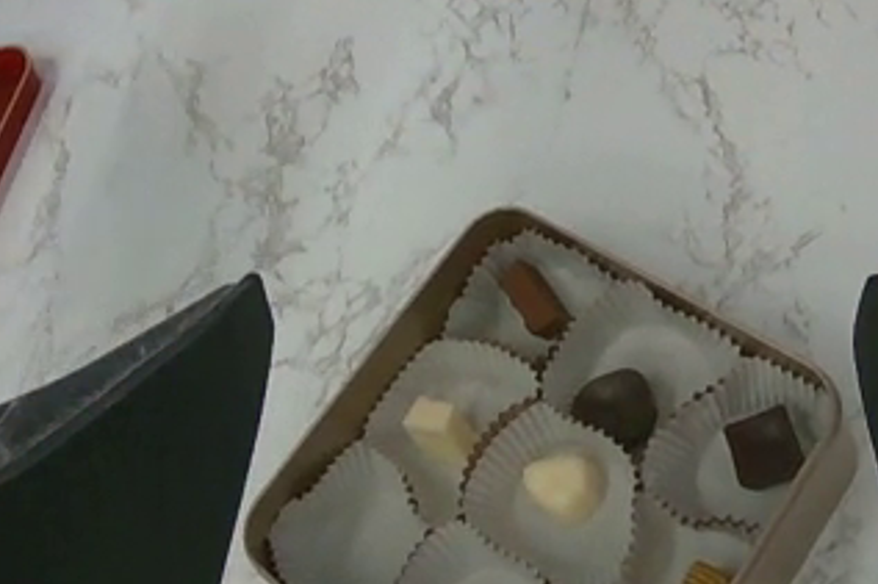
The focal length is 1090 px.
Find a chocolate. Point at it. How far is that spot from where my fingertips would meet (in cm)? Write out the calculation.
Where the fingertips would meet: at (557, 311), depth: about 14.9 cm
Chocolate: at (763, 441), depth: about 42.6 cm
Forward = object depth - fingertip depth = 42.6 - 14.9 = 27.7 cm
Right of the fingertips: about 7.8 cm
Down from the fingertips: about 9.0 cm
Distance = sqrt(forward^2 + right^2 + down^2) = sqrt(27.7^2 + 7.8^2 + 9.0^2) = 30.2 cm
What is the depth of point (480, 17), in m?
0.634
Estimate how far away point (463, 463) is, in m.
0.458
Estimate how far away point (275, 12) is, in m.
0.694
